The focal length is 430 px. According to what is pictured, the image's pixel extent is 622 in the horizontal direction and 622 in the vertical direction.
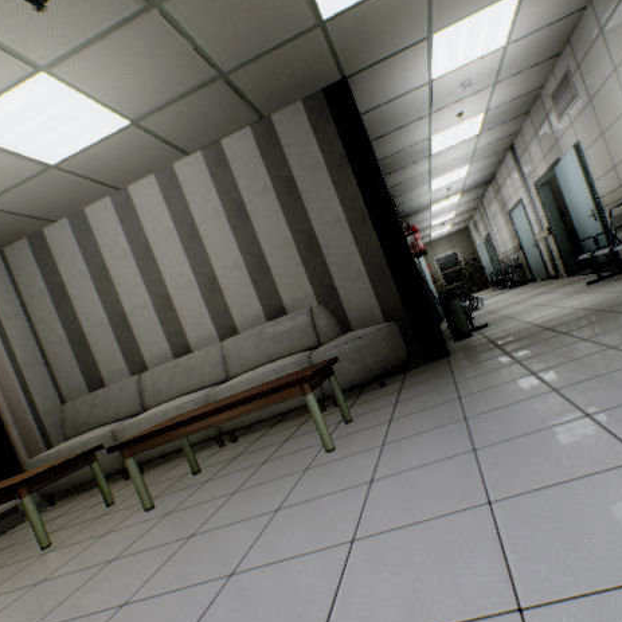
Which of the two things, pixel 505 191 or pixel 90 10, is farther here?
pixel 505 191

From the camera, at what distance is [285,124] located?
5.13 meters

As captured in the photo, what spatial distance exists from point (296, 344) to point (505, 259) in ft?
41.3

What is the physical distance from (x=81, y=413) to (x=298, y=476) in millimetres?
4340

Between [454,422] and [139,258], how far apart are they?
466cm

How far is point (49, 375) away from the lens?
20.2ft

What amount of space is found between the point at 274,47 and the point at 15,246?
4.39 m

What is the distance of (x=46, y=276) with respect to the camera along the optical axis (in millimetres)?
6096

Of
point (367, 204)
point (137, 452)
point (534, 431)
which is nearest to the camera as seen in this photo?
point (534, 431)

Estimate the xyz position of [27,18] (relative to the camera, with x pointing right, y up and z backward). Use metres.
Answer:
(-1.78, 1.85, -3.10)

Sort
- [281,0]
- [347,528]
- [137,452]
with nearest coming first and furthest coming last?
[347,528] < [137,452] < [281,0]

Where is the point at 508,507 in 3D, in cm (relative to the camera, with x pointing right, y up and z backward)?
(63, -63, -127)

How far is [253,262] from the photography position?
17.4ft

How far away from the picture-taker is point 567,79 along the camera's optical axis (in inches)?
242

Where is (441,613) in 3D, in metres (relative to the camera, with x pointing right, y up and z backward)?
(0.31, -0.72, -0.95)

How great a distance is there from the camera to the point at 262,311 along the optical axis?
208 inches

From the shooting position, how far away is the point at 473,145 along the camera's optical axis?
8.83 meters

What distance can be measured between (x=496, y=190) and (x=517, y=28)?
8.37 meters

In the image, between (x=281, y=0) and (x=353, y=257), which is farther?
(x=353, y=257)

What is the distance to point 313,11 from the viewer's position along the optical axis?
382 centimetres

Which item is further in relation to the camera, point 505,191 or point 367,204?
point 505,191

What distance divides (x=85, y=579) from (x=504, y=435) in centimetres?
220

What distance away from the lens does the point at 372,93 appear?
5.43 m
